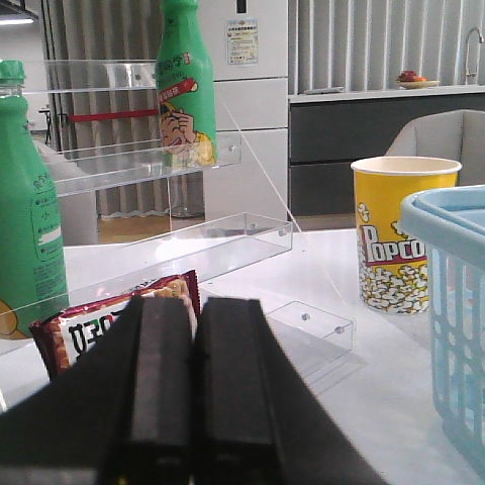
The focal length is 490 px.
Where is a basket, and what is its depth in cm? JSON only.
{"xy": [468, 304], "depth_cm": 33.9}
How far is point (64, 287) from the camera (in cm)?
39.7
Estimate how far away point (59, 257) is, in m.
0.387
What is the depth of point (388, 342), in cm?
54.5
